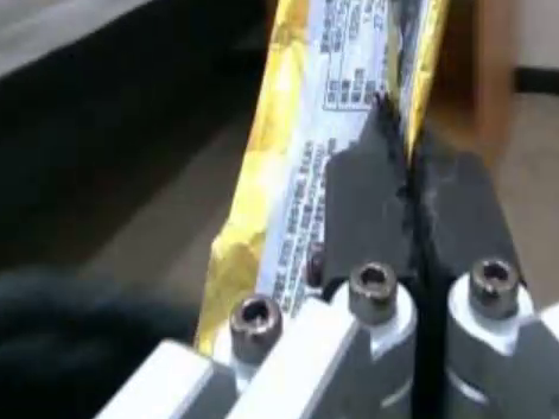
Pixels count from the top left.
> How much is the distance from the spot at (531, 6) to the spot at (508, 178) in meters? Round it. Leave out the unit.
0.36
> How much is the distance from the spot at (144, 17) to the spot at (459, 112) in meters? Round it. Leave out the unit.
0.57
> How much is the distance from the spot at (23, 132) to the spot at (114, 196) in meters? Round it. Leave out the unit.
0.48
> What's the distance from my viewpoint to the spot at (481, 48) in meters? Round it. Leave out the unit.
0.86
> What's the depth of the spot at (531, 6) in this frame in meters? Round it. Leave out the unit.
1.17
